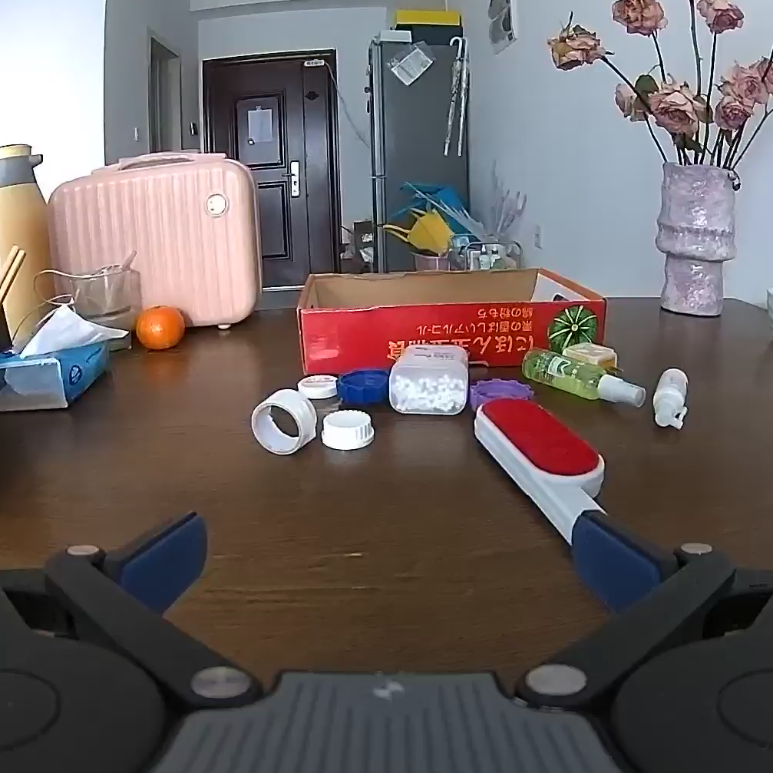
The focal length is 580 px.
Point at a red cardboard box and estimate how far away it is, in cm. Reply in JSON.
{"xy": [357, 322], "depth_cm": 56.7}
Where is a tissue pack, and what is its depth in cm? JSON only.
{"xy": [50, 380], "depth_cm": 50.0}
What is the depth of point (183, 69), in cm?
387.1
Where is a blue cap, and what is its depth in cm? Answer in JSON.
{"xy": [361, 387], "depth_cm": 49.9}
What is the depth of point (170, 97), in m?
3.77
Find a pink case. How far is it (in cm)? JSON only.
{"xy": [183, 210], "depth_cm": 71.2}
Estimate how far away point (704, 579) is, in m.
0.08
